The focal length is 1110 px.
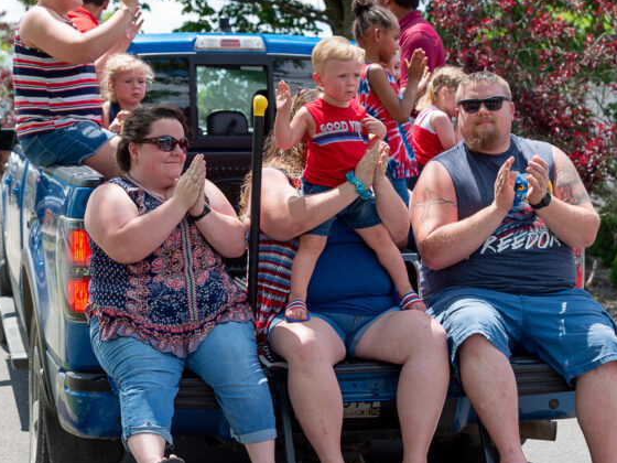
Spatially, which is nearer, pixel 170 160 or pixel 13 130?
pixel 170 160

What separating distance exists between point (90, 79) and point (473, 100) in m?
1.98

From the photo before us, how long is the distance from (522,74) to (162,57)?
157 inches

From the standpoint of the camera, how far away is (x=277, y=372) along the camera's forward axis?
4.34 metres

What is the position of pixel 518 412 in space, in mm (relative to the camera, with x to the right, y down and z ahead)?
(828, 716, 4331)

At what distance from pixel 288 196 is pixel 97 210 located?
2.51 ft

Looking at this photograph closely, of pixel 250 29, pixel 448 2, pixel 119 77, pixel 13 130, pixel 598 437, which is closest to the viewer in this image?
pixel 598 437

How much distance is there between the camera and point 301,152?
4852mm

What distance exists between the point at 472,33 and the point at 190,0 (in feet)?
26.5

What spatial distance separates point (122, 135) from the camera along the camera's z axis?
15.0 ft

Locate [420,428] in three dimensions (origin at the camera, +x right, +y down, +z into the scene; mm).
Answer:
(424, 747, 4194)

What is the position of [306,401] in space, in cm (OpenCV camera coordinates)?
(-1, 64, 417)

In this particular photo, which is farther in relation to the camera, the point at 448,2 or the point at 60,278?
the point at 448,2

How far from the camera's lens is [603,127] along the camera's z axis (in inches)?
360

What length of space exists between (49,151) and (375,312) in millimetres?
1868

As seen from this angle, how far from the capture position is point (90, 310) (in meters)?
4.32

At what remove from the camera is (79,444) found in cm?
502

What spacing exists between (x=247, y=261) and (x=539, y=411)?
1396 mm

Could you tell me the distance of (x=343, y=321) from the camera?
454cm

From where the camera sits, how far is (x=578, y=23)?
32.9 feet

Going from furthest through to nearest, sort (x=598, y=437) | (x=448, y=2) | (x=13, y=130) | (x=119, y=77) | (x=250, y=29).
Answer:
(x=250, y=29) > (x=448, y=2) > (x=13, y=130) > (x=119, y=77) > (x=598, y=437)

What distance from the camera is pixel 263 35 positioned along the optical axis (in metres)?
6.81
